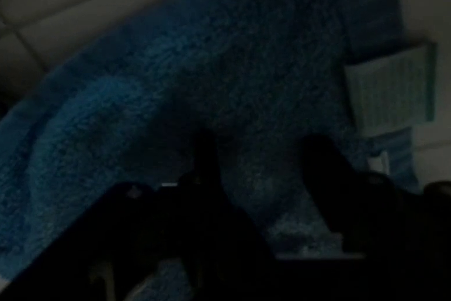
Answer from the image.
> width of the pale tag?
Roughly 0.027 metres.
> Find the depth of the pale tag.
Roughly 0.143 metres.
